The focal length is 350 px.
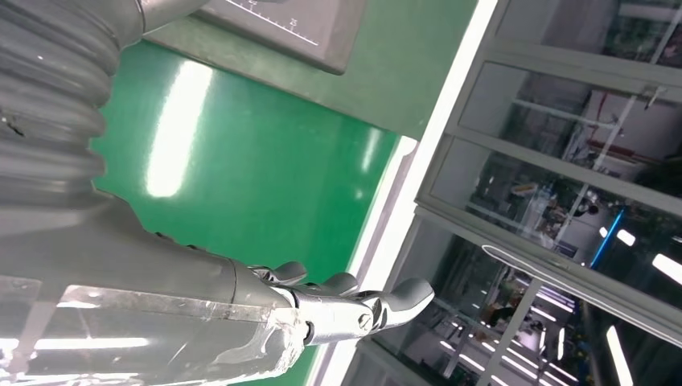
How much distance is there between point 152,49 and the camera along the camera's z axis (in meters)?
0.301
